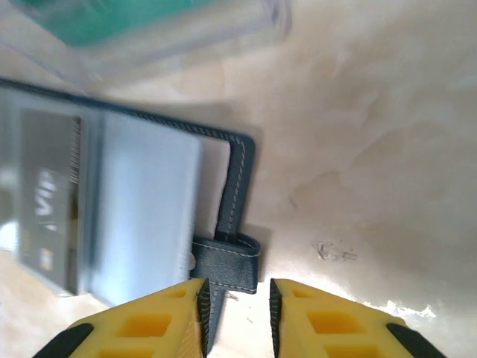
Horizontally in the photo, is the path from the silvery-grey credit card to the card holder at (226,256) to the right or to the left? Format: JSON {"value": "right"}
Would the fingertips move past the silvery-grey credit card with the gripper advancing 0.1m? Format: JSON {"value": true}
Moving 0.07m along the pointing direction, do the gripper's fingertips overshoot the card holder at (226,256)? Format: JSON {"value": true}
